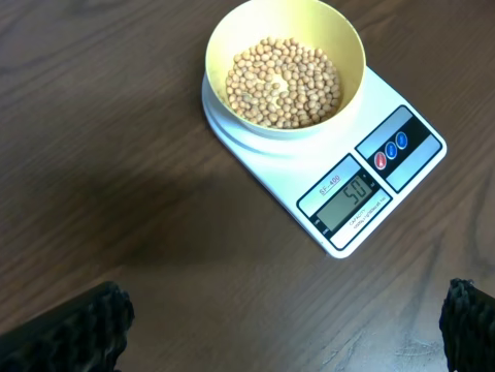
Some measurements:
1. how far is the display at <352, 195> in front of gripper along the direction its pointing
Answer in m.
approx. 0.183 m
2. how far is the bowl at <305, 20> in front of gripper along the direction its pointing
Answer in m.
approx. 0.251 m
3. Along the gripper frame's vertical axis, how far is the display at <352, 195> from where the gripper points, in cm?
6.1 cm down
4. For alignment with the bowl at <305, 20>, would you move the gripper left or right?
right
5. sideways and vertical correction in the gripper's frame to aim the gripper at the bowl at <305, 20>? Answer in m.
0.015 m right and 0.074 m up
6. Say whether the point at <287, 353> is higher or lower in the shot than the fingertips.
lower
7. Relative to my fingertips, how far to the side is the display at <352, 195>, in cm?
5.4 cm right
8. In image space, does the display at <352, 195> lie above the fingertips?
yes
